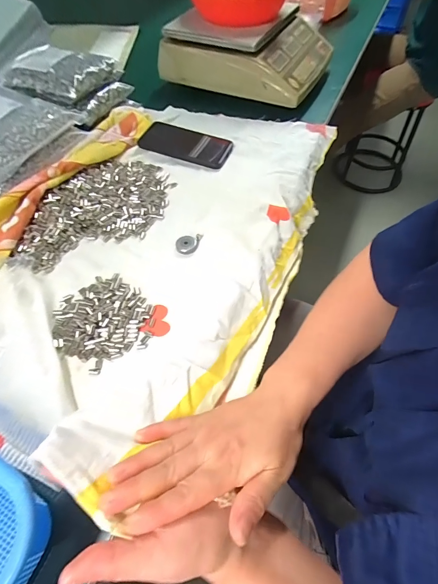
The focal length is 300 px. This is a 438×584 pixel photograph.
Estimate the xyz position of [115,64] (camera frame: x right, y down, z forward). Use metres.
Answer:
(-0.192, -0.428, 0.597)

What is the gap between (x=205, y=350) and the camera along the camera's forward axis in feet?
1.055

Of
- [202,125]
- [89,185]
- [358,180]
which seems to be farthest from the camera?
[358,180]

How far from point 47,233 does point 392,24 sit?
1.980 meters

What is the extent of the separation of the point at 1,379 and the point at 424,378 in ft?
1.297

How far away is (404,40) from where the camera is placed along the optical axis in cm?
118.1

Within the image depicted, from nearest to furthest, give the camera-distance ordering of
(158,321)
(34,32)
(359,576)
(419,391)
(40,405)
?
(359,576) < (419,391) < (40,405) < (158,321) < (34,32)

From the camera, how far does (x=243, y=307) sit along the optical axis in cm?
37.0

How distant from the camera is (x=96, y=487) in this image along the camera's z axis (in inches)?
8.38

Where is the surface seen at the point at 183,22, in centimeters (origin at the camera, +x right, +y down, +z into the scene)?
(-6.7, -52.8, 61.5)

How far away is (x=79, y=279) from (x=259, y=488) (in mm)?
339

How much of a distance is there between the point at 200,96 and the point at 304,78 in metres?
0.217

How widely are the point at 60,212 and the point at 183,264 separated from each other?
0.693 feet

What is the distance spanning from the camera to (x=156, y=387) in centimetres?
28.4

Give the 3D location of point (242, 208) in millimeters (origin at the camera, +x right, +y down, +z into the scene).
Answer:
(38, -130, 478)

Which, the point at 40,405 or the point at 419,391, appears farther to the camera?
the point at 40,405

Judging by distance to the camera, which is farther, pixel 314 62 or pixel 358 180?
pixel 358 180

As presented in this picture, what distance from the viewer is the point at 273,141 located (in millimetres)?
574

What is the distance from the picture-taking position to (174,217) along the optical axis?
1.566 ft

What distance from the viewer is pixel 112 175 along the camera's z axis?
53.0 centimetres

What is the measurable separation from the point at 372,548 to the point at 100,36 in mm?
1240

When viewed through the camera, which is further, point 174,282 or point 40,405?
point 174,282

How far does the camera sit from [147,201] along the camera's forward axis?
19.49 inches
